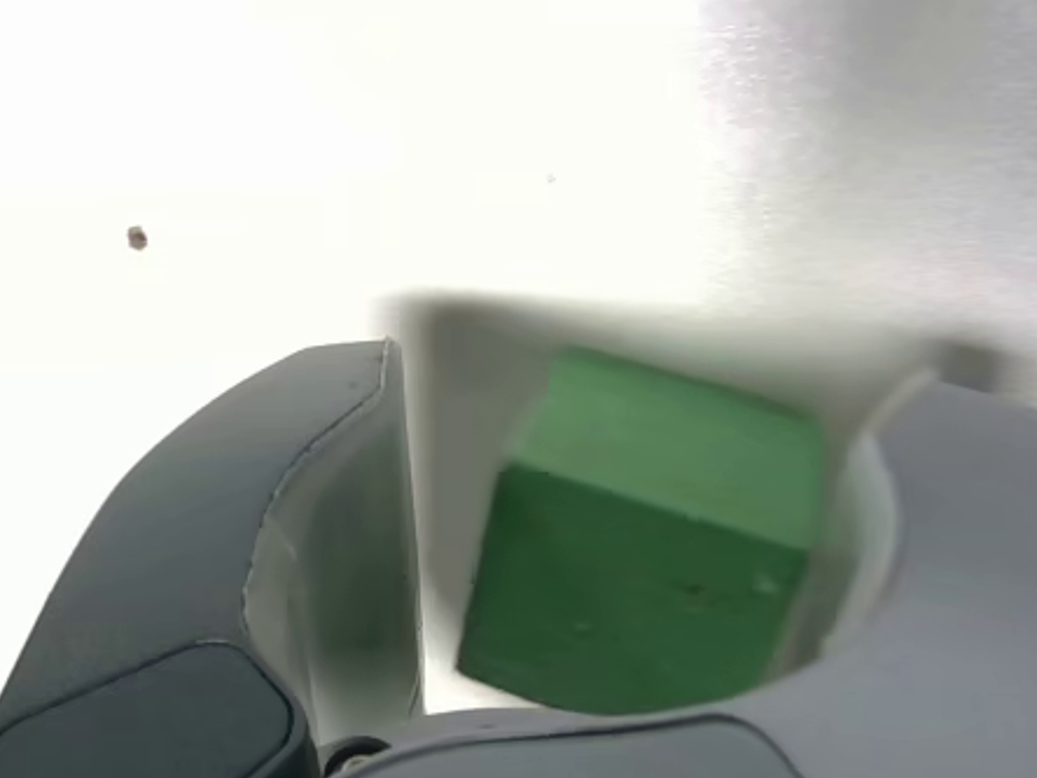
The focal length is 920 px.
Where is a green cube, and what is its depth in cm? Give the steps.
Pixel: (657, 498)
Edge pixels: (494, 506), (796, 591)
Apparent span = √((796 − 494)² + (591 − 506)²) = 314 px
Actual span ≈ 3.9 cm
Depth = focal length × actual span / apparent span = 920 × 3.9 / 314 = 11.4 cm
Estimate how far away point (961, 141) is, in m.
0.118
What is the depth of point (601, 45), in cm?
12.9
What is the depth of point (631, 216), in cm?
13.8
